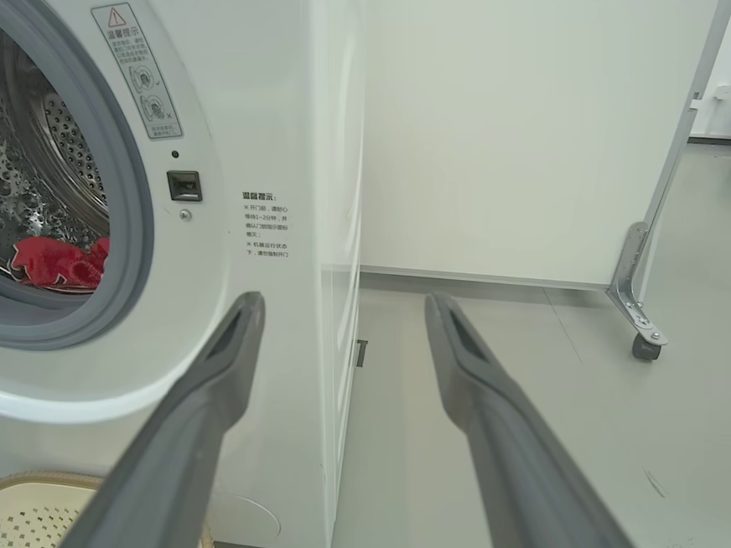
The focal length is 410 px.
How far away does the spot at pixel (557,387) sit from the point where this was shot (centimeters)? 77 cm.
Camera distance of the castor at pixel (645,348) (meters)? 0.82 m.
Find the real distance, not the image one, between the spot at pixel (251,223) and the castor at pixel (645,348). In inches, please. 33 in.
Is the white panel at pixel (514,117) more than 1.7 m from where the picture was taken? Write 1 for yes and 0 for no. 0
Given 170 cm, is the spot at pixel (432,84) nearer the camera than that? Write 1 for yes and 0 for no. 1
